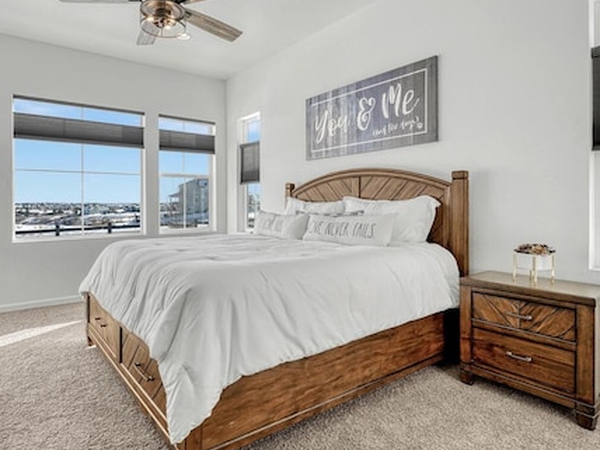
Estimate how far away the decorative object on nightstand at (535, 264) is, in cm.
245.9
